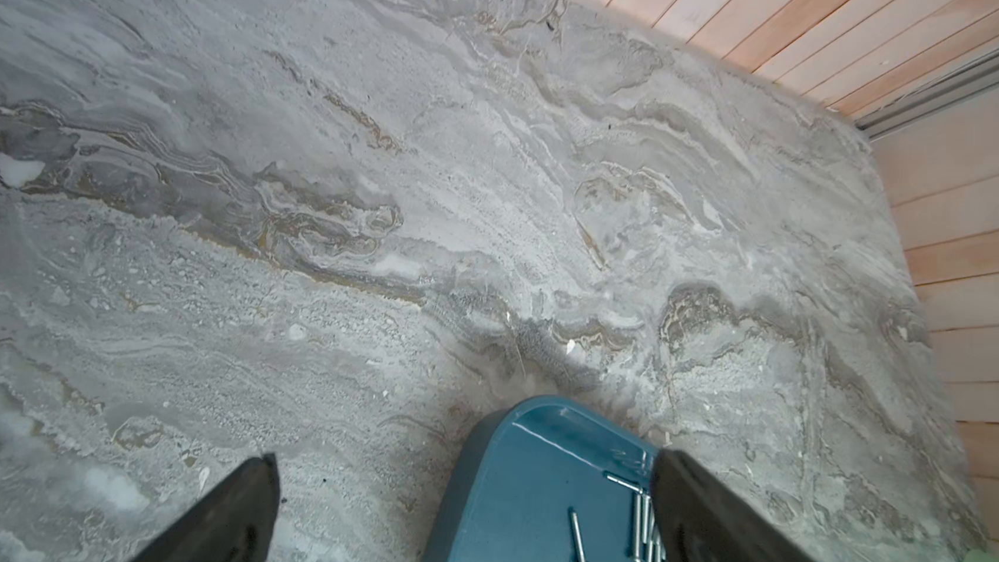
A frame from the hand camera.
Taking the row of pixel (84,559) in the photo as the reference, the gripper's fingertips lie above it.
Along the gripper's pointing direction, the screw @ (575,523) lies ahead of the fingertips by 11.1 cm.
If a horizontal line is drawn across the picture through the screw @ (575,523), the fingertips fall above it.
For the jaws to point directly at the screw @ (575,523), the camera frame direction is down.
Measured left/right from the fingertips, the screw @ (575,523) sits 8.1 cm to the right.
